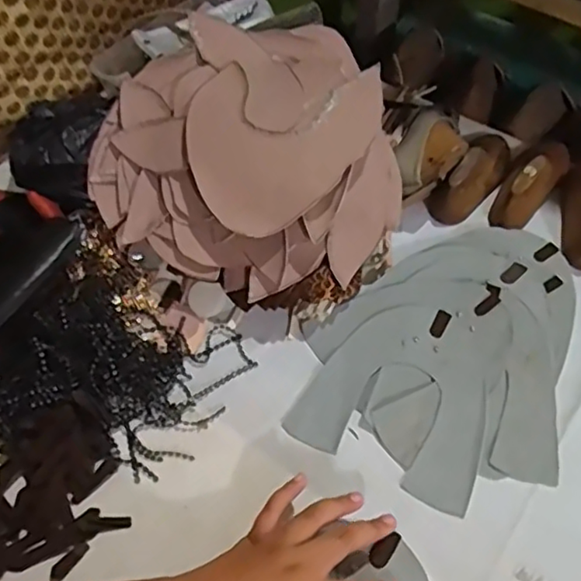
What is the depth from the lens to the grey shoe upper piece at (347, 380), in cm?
52.5
